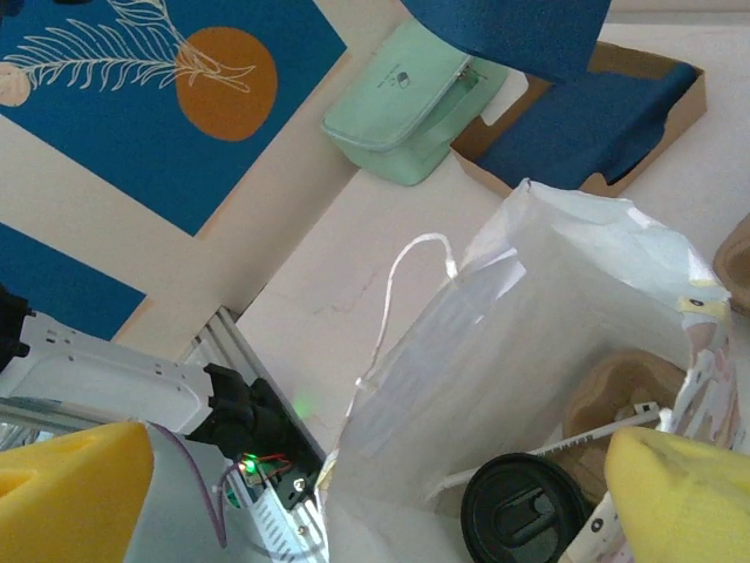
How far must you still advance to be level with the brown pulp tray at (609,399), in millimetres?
239 millimetres.

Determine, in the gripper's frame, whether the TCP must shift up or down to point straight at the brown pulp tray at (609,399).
Down.

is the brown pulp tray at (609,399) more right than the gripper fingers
Yep.

